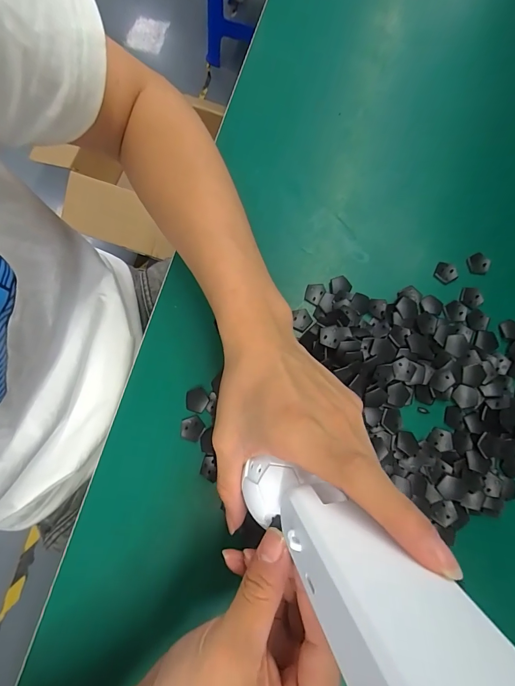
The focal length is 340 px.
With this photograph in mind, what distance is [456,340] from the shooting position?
279 millimetres

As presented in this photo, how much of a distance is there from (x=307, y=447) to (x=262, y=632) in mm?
93

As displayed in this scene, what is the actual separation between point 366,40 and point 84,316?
1.351 feet

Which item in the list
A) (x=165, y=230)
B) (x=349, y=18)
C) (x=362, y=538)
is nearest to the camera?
(x=362, y=538)

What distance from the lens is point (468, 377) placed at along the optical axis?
27.4cm

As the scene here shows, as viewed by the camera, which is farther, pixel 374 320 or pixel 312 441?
pixel 374 320

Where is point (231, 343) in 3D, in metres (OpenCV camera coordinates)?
(-0.017, 0.000, 0.223)

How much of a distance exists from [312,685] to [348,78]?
1.507 ft

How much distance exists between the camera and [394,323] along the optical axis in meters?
0.283

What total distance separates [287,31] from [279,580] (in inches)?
18.18

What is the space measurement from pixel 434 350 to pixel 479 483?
10.4 centimetres

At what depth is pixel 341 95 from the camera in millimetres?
338

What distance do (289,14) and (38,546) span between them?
4.008 ft

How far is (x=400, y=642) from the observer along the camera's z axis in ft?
0.320

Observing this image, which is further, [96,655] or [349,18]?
[349,18]

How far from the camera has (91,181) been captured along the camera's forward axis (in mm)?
918

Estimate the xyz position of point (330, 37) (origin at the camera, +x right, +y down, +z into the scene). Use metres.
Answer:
(0.074, -0.309, 0.347)

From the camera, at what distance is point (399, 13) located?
35.3 cm

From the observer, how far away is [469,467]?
0.261m

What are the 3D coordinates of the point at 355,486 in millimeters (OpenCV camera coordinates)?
(40, 59, 139)

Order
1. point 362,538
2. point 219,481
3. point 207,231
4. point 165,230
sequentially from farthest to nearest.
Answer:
point 165,230 > point 207,231 > point 219,481 > point 362,538

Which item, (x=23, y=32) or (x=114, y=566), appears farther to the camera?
(x=114, y=566)

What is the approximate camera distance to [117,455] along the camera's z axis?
0.950ft
